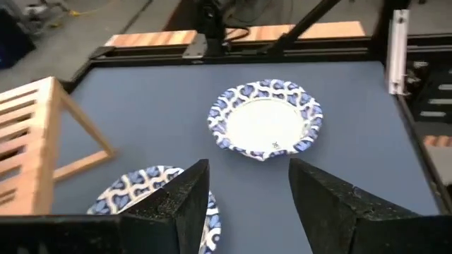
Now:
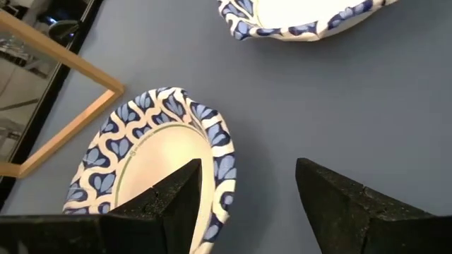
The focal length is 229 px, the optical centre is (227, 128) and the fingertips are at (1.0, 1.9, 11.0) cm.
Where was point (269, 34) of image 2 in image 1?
[239, 151]
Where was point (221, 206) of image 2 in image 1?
[212, 241]
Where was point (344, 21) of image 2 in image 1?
[275, 156]
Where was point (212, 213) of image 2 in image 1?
[206, 246]
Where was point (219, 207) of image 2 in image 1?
[211, 242]
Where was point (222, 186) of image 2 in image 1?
[213, 231]
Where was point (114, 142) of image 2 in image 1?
[118, 197]
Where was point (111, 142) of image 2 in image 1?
[116, 197]
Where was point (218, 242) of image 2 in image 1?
out of view
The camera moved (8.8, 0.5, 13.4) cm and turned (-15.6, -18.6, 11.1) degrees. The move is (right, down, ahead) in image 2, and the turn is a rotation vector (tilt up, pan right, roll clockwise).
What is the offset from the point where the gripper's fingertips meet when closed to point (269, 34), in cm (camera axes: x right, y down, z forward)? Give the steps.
Same point in image 1: (239, 151)
Lens distortion: small
Without the rotation = (239, 151) rotated by (15.6, 18.6, -11.1) degrees = (317, 77)
Parallax in x = 317 - 269 = 48 px
Pixels from centre = 317 - 227 = 90 px
Depth = (focal length * move right - pixels from centre * move ahead) / parallax = (229 * 8.8 - 90 * 13.4) / 48 = (2015.2 - 1206) / 48 = 809.2 / 48 = 16.9 cm
Right of the camera = (x - centre x) * depth / focal length = (269 - 227) * 16.9 / 229 = 3.1 cm
Down from the camera = (y - centre y) * depth / focal length = (34 - 128) * 16.9 / 229 = -6.9 cm
From the fingertips = (right, down, depth) - fingertips = (3.1, -6.9, 16.9) - (1.0, 1.9, 11.0) = (2.1, -8.8, 5.9) cm
Between the fingers? no
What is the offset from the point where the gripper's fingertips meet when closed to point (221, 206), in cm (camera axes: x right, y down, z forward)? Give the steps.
Same point in image 1: (212, 241)
Lens distortion: small
Without the rotation = (212, 241) rotated by (15.6, 18.6, -11.1) degrees = (301, 168)
Parallax in x = 301 - 221 = 80 px
Pixels from centre = 301 - 227 = 74 px
Depth = (focal length * move right - pixels from centre * move ahead) / parallax = (229 * 8.8 - 74 * 13.4) / 80 = (2015.2 - 991.6) / 80 = 1023.6 / 80 = 12.8 cm
Right of the camera = (x - centre x) * depth / focal length = (221 - 227) * 12.8 / 229 = -0.3 cm
Down from the camera = (y - centre y) * depth / focal length = (206 - 128) * 12.8 / 229 = 4.4 cm
From the fingertips = (right, down, depth) - fingertips = (-0.3, 4.4, 12.8) - (1.0, 1.9, 11.0) = (-1.3, 2.5, 1.8) cm
Between the fingers? no
